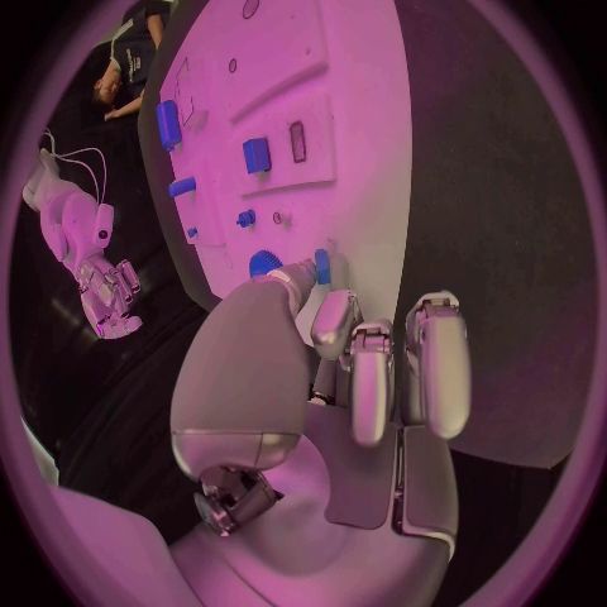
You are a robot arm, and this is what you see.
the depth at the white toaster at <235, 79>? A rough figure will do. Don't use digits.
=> not in the image
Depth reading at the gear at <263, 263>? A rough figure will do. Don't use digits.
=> nineteen centimetres
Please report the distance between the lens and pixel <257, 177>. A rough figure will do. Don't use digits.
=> fourteen centimetres
